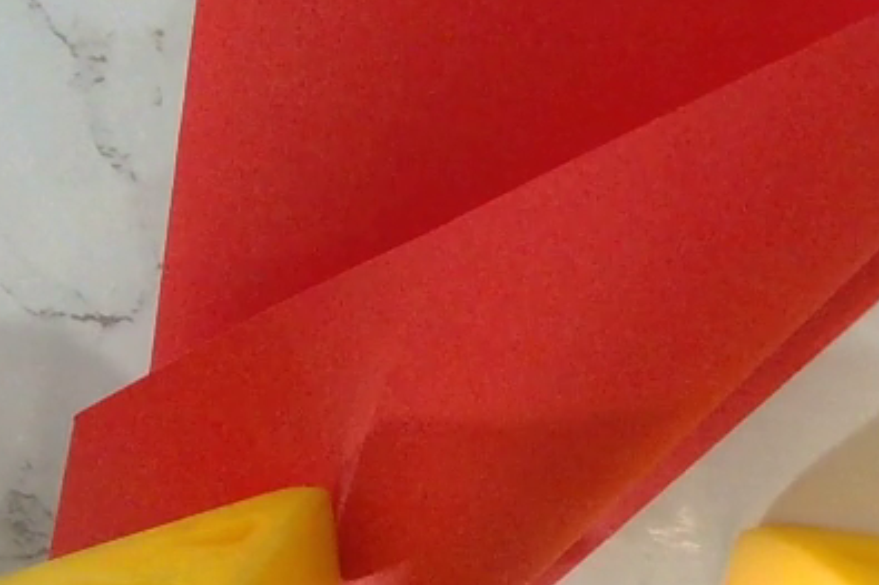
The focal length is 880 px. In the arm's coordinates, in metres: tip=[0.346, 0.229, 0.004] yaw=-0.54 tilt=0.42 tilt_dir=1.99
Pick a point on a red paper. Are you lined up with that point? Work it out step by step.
Red paper: at (544, 176)
Going straight down, the gripper lands at: (556, 538)
Error right in the picture ~ 0.001 m
Error up in the picture ~ 0.040 m
Picture right, in the arm's axes = (cos(yaw), sin(yaw)) = (cos(-0.54), sin(-0.54)) = (0.858, -0.514)
Picture up, in the arm's axes = (-sin(yaw), cos(yaw)) = (0.514, 0.858)
Move = error right * picture right + error up * picture up = 0.001 * (0.858, -0.514) + 0.040 * (0.514, 0.858) = (0.021, 0.034) m
New position = tip + move = (0.346, 0.229) + (0.021, 0.034) = (0.367, 0.263) m
Distance to move = sqrt(0.021**2 + 0.034**2) = 0.040 m
Lined up (within 0.02 m)? 0.040 >= 0.02, so no
